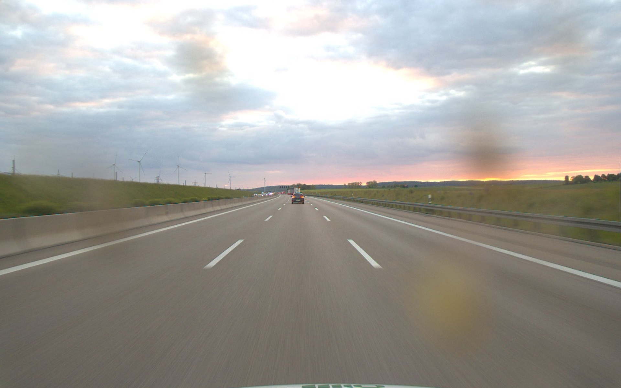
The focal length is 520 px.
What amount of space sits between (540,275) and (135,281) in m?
7.24

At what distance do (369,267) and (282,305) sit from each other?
3807 mm

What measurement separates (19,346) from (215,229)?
53.1 ft

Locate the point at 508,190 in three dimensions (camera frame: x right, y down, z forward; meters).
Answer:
(11.82, 0.00, 32.02)

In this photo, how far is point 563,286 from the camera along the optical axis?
8.55 m

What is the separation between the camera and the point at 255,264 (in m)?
10.8

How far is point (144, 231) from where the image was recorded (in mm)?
19638

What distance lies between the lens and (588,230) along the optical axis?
56.4 ft

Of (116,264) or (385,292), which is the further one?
(116,264)

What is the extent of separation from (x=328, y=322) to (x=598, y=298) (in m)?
4.21

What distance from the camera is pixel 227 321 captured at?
619 centimetres

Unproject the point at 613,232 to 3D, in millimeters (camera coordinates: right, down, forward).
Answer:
(9312, 1243, 16344)

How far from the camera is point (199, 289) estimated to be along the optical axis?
810cm

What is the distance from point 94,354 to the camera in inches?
195

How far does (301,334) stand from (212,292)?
273 cm

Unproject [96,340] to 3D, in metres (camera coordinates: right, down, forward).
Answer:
(-2.25, 1.46, 5.36)

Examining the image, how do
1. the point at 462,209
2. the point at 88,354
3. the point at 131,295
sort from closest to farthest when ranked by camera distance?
the point at 88,354
the point at 131,295
the point at 462,209

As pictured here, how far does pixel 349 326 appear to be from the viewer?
5933 mm

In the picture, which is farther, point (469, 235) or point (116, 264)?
point (469, 235)

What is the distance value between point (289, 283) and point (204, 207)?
29040 millimetres

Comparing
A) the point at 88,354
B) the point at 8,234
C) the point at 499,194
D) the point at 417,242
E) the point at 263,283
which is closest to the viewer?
the point at 88,354

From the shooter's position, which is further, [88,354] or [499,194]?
[499,194]

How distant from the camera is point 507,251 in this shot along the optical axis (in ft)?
44.6
